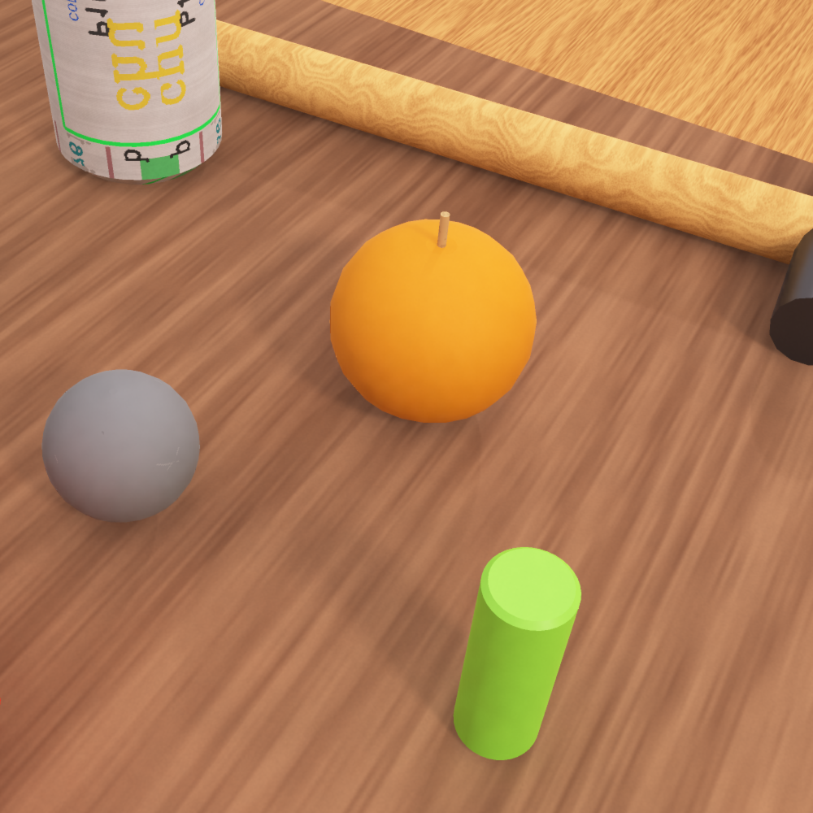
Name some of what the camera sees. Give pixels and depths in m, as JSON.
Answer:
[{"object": "ball", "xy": [120, 445], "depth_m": 0.266}]

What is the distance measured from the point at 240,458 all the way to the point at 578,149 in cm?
17.7

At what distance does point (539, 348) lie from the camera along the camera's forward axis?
1.164 feet

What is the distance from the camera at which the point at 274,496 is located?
0.994 feet

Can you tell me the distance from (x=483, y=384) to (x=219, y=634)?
0.315ft

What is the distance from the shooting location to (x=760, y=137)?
1873 mm

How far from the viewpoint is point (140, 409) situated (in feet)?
0.886

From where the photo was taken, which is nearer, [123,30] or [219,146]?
[123,30]

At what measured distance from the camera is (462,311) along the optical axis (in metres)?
0.289

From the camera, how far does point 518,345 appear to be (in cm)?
30.1

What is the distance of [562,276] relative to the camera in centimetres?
38.3

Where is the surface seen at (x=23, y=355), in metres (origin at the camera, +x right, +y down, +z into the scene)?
(-0.118, -0.016, 0.335)

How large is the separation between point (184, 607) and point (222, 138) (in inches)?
8.62

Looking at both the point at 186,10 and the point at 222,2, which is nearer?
the point at 186,10

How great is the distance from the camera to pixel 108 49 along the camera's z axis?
35.8 cm

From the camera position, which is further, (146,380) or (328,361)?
(328,361)

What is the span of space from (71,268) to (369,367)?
127mm

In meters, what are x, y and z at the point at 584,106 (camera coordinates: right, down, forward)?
(0.076, -0.128, 0.466)
